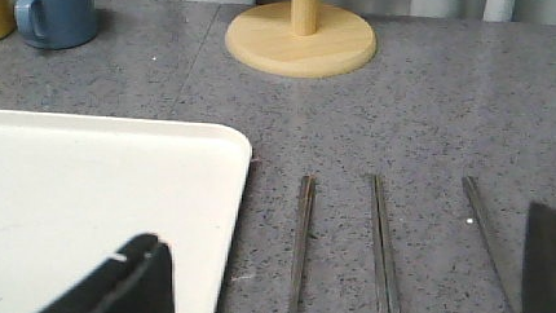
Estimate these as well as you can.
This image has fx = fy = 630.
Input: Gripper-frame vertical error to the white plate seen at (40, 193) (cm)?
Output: Down: 13.3 centimetres
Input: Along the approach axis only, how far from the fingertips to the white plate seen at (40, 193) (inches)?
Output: 10.7 inches
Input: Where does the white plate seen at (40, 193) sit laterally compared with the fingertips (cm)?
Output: Left: 20.1 centimetres
